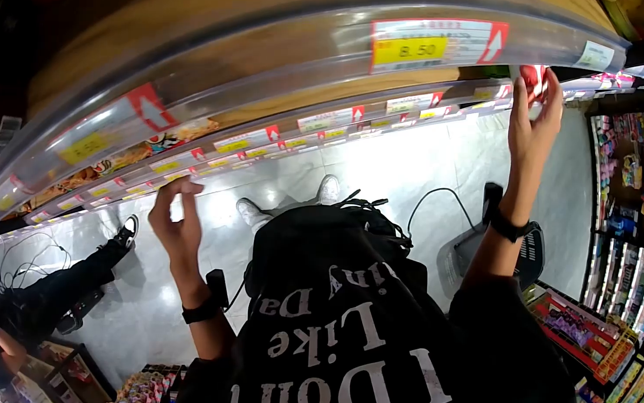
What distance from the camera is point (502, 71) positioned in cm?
30.4

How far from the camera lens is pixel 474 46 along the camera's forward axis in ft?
0.397

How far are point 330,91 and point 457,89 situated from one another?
0.207 m

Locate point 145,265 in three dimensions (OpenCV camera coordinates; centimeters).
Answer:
(-115.2, 43.5, 143.6)

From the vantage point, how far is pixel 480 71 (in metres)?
0.339

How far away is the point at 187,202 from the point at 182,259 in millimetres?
88

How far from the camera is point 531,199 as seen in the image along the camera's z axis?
29.4 centimetres

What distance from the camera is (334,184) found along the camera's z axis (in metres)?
1.449

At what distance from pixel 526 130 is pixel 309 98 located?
0.296 m

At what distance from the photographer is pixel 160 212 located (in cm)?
30.8

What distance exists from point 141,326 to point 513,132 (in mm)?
2377

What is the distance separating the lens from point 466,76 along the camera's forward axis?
34.7 cm

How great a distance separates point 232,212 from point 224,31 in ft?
4.832

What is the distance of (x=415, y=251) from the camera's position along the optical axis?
156.3cm

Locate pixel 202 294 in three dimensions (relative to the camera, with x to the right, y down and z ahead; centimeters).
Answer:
(-19.0, 15.1, 37.9)

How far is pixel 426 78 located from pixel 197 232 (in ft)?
1.327

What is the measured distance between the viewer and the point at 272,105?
0.333 metres

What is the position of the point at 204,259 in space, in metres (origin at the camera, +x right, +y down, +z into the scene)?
(-0.741, 0.375, 1.544)
